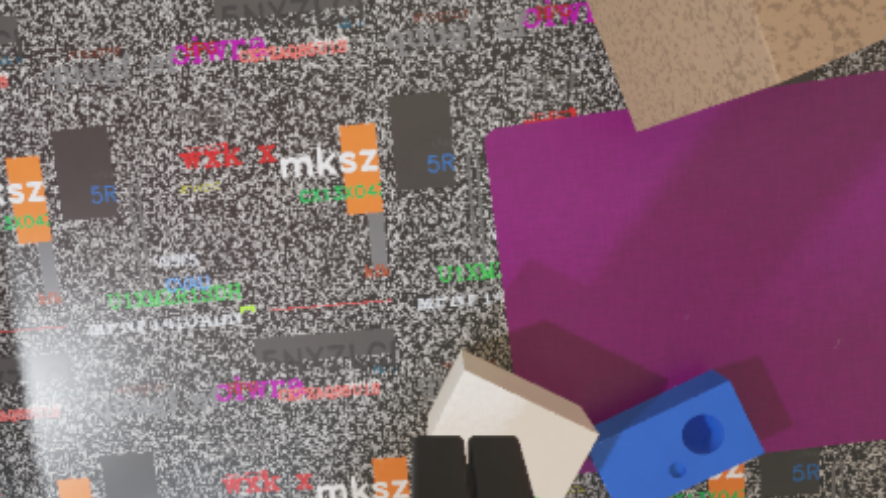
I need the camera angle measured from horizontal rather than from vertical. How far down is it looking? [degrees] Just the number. 85
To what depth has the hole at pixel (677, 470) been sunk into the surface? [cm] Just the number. 0.4
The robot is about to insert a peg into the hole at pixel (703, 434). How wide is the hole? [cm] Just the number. 2.5
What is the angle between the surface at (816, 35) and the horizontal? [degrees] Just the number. 0
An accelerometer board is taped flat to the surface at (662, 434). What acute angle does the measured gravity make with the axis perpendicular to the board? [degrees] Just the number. 0
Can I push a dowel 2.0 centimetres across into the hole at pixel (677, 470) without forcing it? no
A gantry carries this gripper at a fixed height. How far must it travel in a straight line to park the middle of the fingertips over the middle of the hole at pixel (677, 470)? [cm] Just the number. 17.3
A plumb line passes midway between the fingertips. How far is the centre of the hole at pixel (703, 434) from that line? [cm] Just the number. 17.3
